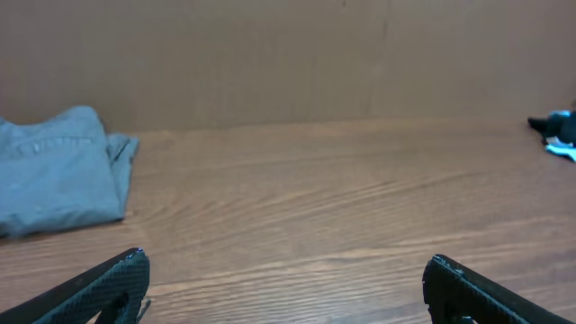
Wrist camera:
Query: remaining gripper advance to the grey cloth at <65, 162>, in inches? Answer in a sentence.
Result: Projected onto the approach axis, the distance from the fingertips to the grey cloth at <65, 162> comes to 10.8 inches.
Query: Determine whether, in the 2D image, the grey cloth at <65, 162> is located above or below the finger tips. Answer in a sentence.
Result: In the 2D image, the grey cloth at <65, 162> is above the finger tips.
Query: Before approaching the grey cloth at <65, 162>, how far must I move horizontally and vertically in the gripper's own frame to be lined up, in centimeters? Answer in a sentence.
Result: In the gripper's own frame, pointing the fingers straight at the grey cloth at <65, 162> calls for a shift of 29.8 centimeters to the left and 9.7 centimeters down.
